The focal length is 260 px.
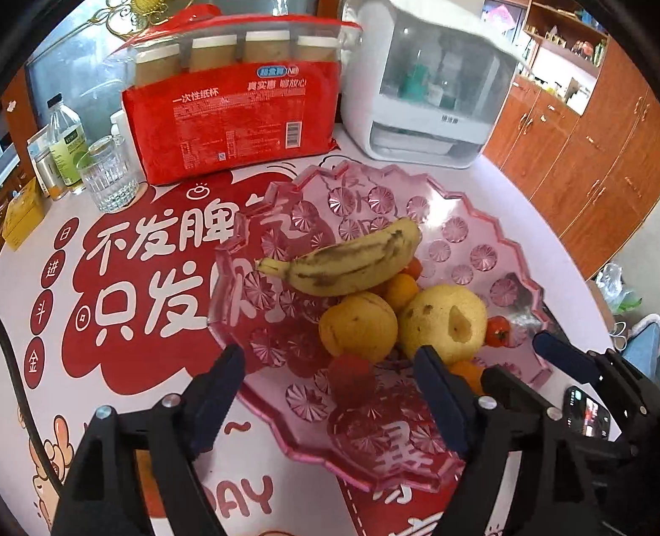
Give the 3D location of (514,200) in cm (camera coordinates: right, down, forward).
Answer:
(37.1, -14.2, 41.5)

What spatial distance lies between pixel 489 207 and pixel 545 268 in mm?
141

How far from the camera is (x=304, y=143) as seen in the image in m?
0.35

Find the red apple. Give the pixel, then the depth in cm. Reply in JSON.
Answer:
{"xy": [352, 374], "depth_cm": 14.8}

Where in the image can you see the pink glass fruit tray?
(476, 232)

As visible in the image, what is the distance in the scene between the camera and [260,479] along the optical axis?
136 mm

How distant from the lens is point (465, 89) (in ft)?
0.98

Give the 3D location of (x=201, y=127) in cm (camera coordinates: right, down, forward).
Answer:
(-15.5, -17.5, 25.7)

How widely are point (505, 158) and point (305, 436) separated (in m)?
2.13

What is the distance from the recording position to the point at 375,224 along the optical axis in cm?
26.4

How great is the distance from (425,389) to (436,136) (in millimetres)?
397

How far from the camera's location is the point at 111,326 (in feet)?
0.60

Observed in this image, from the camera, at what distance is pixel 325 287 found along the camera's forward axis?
16.4 cm

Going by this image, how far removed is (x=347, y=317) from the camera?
0.17m

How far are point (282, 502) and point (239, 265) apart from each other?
17.7cm

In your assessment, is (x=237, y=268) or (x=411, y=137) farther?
(x=411, y=137)

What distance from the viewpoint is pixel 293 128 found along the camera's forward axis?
31.9cm

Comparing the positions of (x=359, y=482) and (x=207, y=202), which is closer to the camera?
(x=359, y=482)
